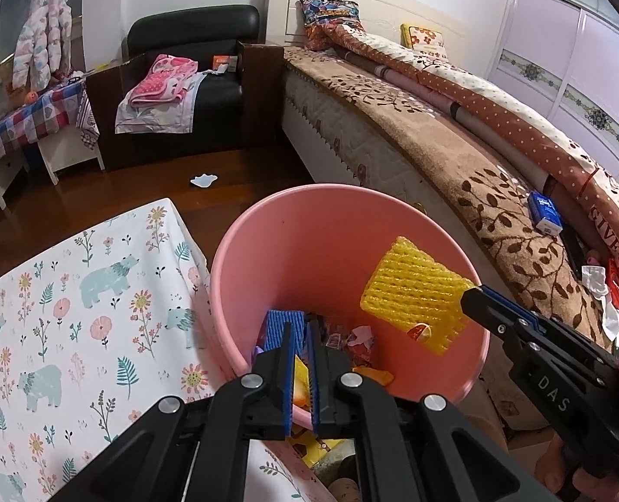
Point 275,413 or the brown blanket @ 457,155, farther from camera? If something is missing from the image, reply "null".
The brown blanket @ 457,155
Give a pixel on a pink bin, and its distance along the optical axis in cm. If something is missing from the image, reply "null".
349,211, 27.5 cm
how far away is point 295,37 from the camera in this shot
129.7 cm
